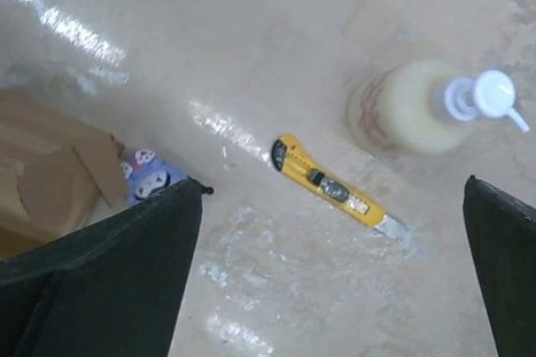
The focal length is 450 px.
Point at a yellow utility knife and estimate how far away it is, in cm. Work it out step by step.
Pixel: (292, 160)
Edges: (274, 144), (392, 238)
Size in pixels = sqrt((392 - 274)^2 + (238 - 144)^2) = 151 px
True size ≈ 15.0 cm
Distance from the camera = focal length * true size / size in pixels = 450 * 15.0 / 151 = 44.7 cm
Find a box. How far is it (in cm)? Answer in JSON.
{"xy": [6, 184], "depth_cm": 36.6}
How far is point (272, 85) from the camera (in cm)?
42.9
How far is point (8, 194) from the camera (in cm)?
36.6
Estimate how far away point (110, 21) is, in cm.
39.2
